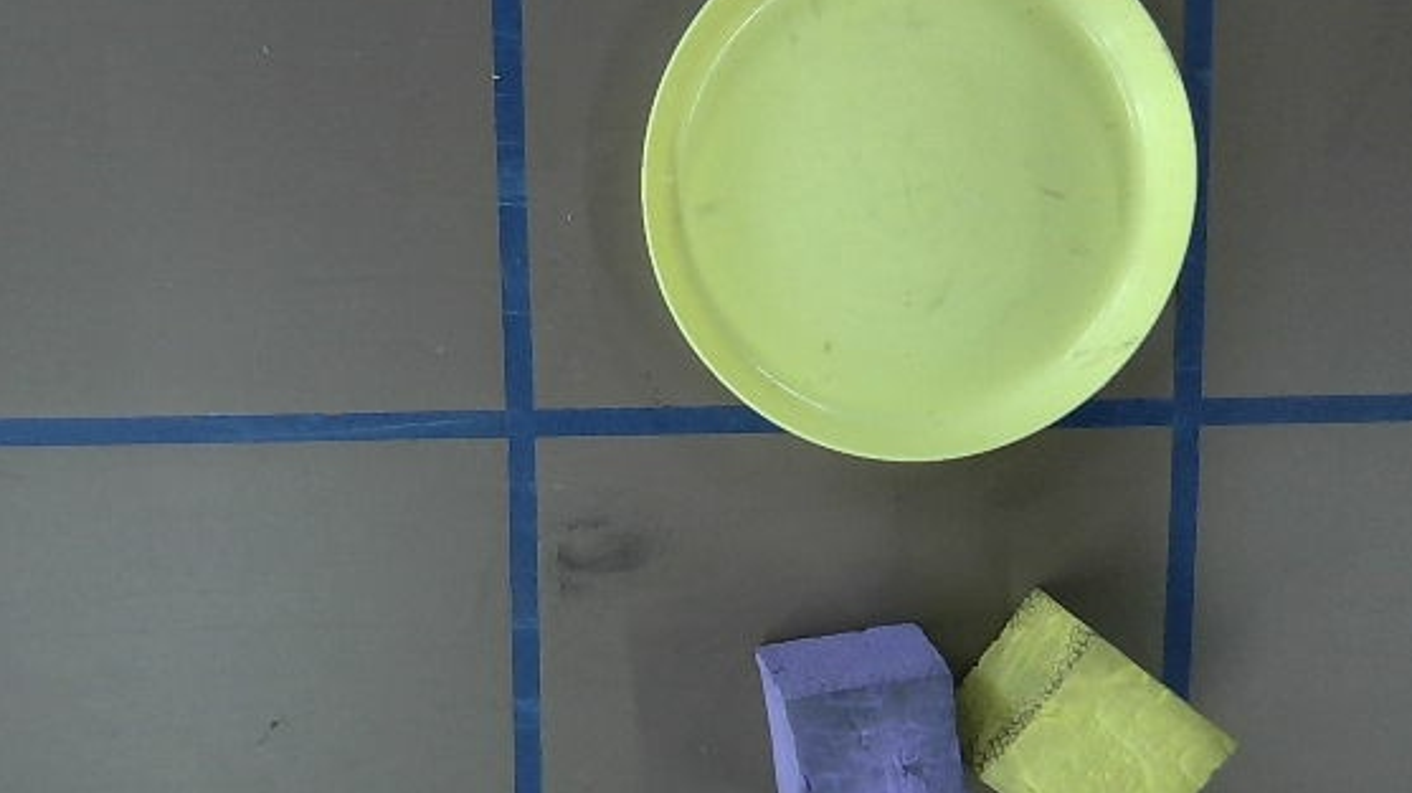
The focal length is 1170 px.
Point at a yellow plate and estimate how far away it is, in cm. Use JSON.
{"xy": [918, 173], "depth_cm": 40.4}
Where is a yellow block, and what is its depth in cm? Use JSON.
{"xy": [1091, 728], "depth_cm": 36.9}
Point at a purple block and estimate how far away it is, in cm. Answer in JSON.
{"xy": [868, 751], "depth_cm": 36.9}
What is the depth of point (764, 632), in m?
0.42
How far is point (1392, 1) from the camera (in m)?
0.40
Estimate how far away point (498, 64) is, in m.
0.40
